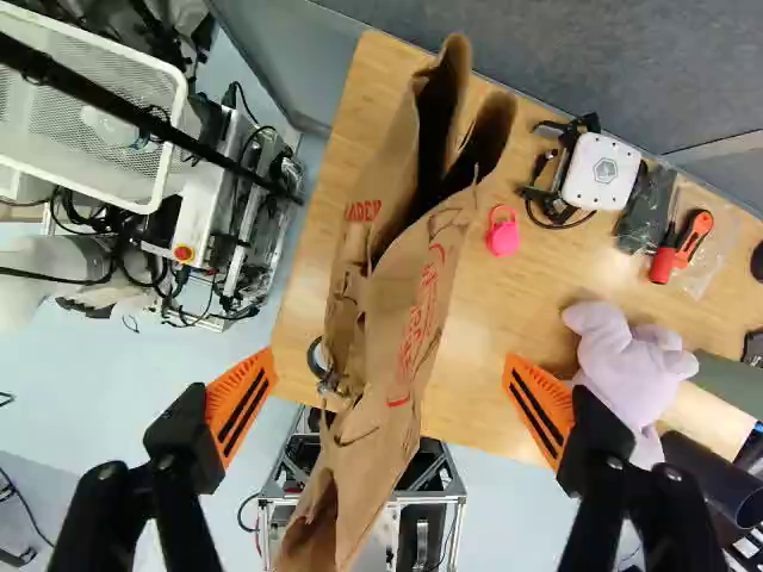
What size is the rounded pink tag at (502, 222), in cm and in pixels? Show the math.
Actual span ≈ 8.7 cm
Edges: (502, 204), (502, 255)
Span in the image = 255 - 204 = 51 px
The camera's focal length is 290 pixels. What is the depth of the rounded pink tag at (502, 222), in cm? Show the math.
Distance = focal length × actual span / span in the image = 290 × 8.7 / 51 = 49.5 cm
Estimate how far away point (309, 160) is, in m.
1.072
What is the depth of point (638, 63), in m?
0.348
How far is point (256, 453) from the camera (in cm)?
129.2
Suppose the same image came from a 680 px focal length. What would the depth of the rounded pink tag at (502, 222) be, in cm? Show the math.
Distance = focal length × actual span / span in the image = 680 × 8.7 / 51 = 116.0 cm
